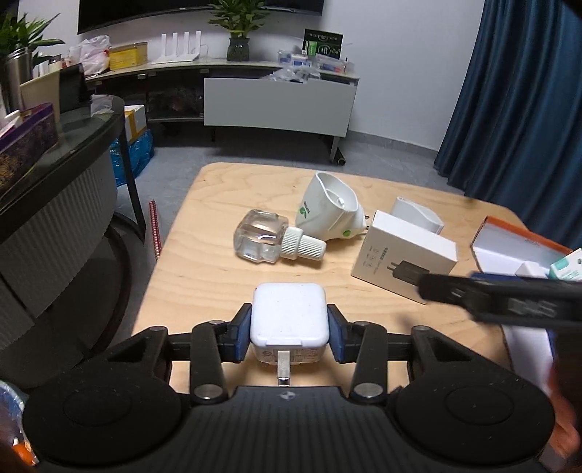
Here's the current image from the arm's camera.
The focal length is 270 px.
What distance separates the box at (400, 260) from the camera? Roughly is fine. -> 20 centimeters.
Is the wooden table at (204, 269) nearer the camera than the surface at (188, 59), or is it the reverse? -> The wooden table at (204, 269).
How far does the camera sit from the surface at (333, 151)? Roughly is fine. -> 122 centimeters.
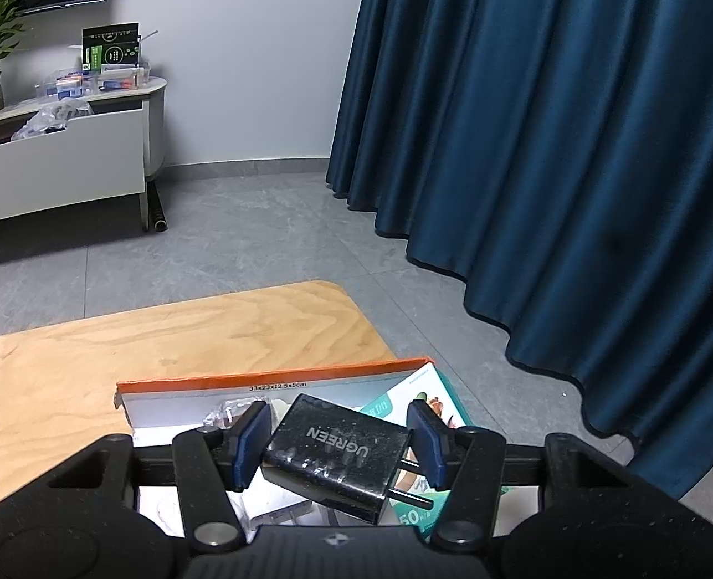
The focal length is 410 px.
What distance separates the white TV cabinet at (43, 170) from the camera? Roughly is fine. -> 78 centimeters.
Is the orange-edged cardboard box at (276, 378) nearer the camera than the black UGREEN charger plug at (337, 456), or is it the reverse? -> The black UGREEN charger plug.
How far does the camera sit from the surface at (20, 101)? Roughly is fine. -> 86 centimeters.
